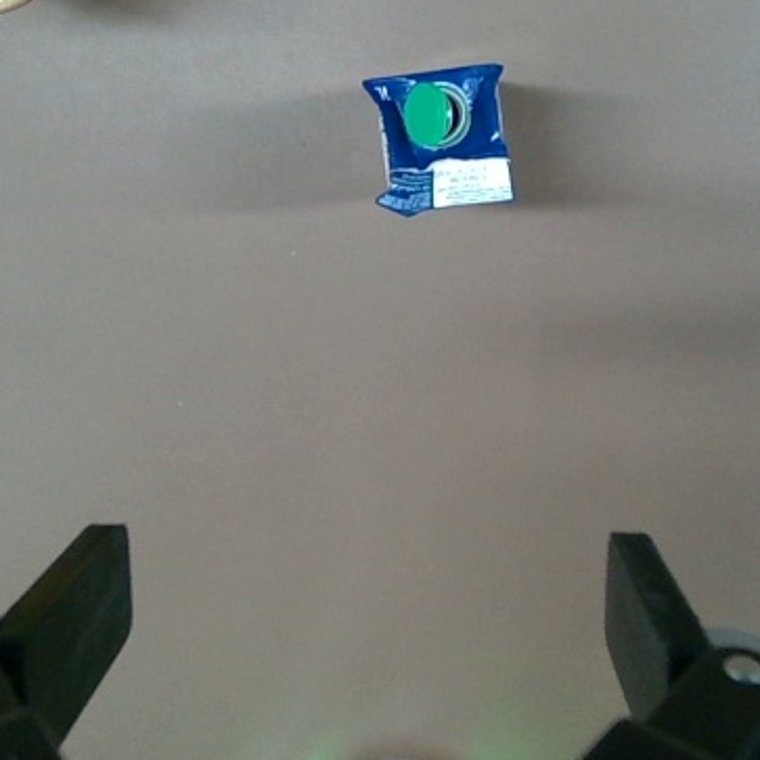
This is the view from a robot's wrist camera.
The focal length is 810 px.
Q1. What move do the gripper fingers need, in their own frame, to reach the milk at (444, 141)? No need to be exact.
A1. 21 mm right, 104 mm up and 236 mm forward from the fingertips.

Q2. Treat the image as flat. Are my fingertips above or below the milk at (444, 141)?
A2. The fingertips appear below the milk at (444, 141) in the image.

